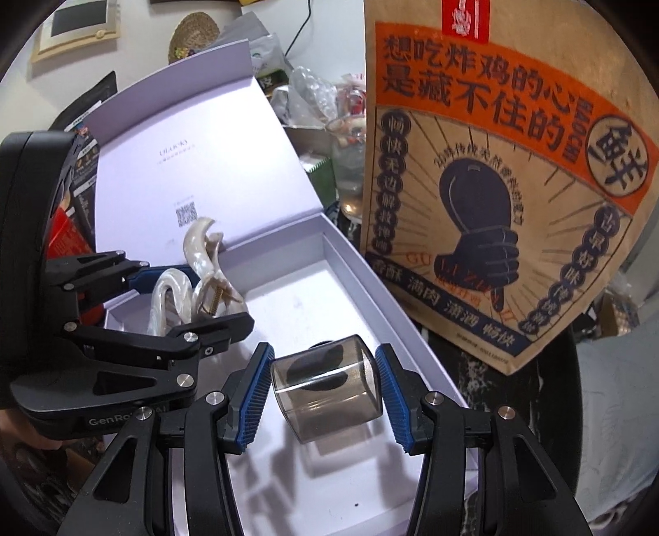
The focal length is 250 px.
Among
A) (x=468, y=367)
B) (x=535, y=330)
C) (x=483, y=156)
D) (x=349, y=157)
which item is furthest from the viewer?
(x=349, y=157)

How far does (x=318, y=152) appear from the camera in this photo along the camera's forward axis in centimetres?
24.1

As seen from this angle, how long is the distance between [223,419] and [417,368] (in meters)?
0.11

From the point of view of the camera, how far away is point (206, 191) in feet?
0.64

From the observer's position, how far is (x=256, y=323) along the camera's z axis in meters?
0.21

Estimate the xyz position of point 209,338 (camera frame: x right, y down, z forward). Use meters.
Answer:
(-0.057, 0.028, 0.115)

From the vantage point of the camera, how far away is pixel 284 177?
204mm

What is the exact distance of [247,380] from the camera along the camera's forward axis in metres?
0.09

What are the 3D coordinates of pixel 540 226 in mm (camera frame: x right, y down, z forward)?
(99, -25, 83)

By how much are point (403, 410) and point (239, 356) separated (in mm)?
155

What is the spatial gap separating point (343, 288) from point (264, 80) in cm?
41.6

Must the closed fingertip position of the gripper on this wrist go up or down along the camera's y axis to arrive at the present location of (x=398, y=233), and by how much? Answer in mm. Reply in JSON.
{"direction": "up", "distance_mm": 66}

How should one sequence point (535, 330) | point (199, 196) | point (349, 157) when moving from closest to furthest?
point (535, 330) → point (199, 196) → point (349, 157)

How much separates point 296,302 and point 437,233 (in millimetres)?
131

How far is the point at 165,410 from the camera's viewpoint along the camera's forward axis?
0.243 feet

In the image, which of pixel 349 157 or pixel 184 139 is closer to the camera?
pixel 184 139

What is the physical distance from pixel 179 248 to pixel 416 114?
0.631 ft

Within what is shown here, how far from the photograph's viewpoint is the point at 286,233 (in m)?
0.20

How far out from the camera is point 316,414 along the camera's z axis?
0.09 meters

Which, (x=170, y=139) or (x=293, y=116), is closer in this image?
(x=170, y=139)

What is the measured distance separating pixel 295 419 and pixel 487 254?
12.3 cm

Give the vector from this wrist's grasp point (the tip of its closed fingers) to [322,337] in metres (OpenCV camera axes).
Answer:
(-0.003, 0.007, 0.065)

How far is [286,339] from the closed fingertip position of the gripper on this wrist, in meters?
0.07

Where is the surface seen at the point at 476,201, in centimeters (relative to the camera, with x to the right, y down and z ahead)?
(7.3, -3.9, 10.2)

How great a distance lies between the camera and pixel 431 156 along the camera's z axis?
104 millimetres

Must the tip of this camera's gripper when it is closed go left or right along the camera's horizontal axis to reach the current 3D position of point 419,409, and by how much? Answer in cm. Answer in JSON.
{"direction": "right", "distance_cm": 2.9}

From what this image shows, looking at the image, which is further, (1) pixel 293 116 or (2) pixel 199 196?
(1) pixel 293 116
